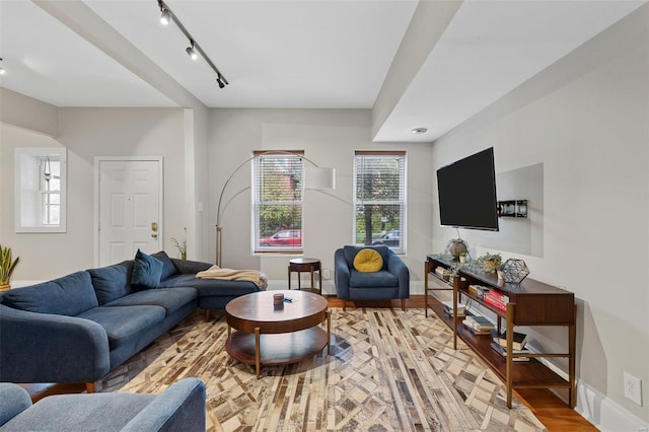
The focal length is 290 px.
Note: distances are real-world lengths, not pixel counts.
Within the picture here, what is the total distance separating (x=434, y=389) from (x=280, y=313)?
128 cm

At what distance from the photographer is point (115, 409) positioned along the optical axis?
48.5 inches

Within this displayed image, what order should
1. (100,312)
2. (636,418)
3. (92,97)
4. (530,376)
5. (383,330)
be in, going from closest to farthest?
1. (636,418)
2. (530,376)
3. (100,312)
4. (383,330)
5. (92,97)

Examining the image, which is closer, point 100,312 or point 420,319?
point 100,312

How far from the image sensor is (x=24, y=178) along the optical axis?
4.34m

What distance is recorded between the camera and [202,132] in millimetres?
4371

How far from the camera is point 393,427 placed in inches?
67.2

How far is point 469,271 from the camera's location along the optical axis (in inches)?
101

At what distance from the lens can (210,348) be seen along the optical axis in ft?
8.94

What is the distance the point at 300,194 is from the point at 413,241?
195cm

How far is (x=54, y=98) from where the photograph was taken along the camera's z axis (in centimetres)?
393

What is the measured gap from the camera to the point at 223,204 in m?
4.59

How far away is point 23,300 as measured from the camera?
2041 millimetres

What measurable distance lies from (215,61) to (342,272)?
2.86 meters

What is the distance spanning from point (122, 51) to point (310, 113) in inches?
97.8

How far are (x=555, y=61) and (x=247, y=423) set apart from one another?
125 inches

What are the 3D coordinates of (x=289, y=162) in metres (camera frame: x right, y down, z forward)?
(-0.56, -0.85, 4.62)

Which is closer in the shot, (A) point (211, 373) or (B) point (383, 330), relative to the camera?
(A) point (211, 373)

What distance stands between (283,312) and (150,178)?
3.23 m

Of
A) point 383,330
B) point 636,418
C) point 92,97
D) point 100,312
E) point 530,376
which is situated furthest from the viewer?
point 92,97

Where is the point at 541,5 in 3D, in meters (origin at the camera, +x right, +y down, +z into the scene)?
(1.11, -1.08, 1.47)

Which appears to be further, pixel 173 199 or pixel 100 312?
pixel 173 199

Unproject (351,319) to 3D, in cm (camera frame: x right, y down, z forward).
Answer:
(32, 122, 339)
